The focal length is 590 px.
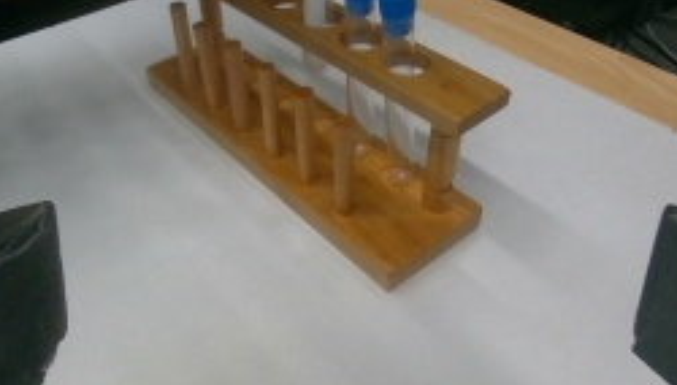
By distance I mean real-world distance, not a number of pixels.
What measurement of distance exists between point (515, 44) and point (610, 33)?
1.344 m

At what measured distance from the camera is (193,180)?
13.49 inches

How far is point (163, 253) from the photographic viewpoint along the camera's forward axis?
0.986ft

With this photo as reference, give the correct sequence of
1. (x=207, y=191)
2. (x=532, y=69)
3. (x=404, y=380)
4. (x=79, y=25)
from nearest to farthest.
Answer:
(x=404, y=380) < (x=207, y=191) < (x=532, y=69) < (x=79, y=25)

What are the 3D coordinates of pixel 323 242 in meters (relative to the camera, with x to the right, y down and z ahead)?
(-0.009, 0.026, 0.309)

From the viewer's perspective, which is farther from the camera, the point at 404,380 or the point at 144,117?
the point at 144,117

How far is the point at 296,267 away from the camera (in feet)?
0.973

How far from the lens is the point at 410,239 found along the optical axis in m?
0.291

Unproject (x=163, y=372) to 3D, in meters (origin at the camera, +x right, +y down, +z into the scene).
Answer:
(-0.077, 0.079, 0.252)

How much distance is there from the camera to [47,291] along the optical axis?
3.11 inches

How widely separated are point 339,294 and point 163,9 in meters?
0.339

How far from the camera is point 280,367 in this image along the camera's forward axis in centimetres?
25.5

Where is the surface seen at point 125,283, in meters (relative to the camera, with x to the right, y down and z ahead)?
(-0.107, 0.045, 0.286)

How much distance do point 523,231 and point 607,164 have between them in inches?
3.21

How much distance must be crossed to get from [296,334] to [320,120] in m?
0.143

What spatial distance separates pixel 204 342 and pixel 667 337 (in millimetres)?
212

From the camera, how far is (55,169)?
0.348 metres

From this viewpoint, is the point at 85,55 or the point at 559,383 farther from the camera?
the point at 85,55

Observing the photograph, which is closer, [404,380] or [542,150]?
[404,380]

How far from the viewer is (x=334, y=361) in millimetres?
258

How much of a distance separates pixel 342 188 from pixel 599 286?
0.131m

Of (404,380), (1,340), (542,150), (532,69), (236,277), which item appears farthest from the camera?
(532,69)

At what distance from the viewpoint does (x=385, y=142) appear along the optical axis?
12.45 inches
